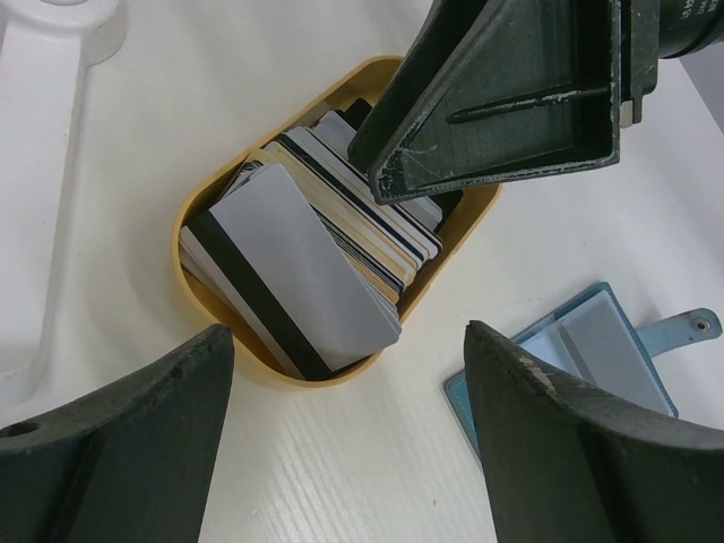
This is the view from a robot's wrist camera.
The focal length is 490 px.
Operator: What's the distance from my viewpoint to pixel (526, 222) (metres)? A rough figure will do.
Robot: About 0.33 m
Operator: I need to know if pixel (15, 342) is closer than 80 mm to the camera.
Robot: No
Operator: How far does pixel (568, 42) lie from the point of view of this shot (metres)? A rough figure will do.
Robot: About 0.15 m
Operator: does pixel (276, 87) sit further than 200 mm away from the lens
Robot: Yes
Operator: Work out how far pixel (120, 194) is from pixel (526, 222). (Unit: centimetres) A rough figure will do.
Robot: About 25 cm
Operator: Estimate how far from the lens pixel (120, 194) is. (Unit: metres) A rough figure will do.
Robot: About 0.22 m
